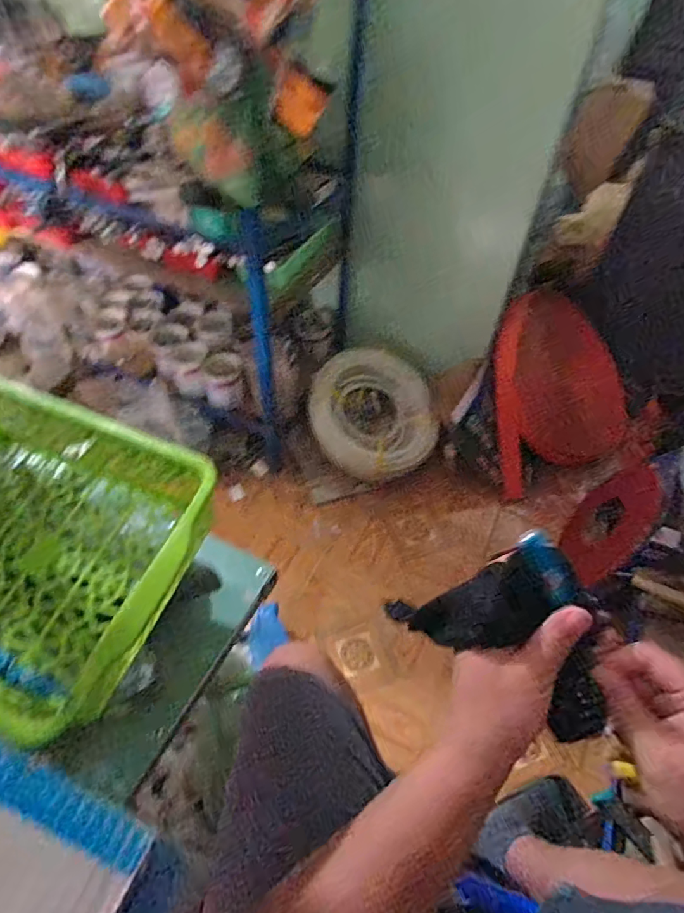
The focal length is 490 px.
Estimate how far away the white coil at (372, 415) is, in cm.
149.2
